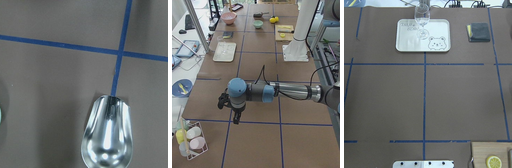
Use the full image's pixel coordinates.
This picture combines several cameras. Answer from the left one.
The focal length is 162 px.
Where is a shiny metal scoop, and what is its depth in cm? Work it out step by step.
Position in the image: (108, 136)
Opposite edges: (84, 131), (131, 131)
Size in pixels = 131 - 84 = 47 px
Real size ≈ 9.3 cm
Distance = focal length * real size / size in pixels = 162 * 9.3 / 47 = 32.1 cm
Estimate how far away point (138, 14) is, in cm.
32.1
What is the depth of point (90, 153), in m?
0.326
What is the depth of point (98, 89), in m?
0.342
